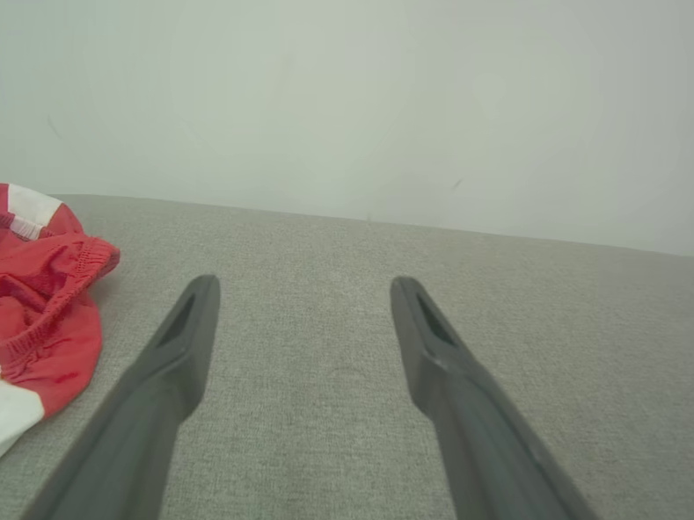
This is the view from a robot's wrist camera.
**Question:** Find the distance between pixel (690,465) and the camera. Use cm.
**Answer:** Close to 24.0 centimeters.

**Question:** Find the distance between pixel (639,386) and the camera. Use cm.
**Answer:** Close to 28.6 centimeters.

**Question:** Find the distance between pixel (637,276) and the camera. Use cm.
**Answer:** Close to 43.7 centimeters.

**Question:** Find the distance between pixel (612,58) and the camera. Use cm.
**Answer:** Close to 61.0 centimeters.

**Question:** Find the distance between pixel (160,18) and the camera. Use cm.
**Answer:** Close to 51.4 centimeters.

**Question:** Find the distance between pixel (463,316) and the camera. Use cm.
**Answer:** Close to 32.0 centimeters.

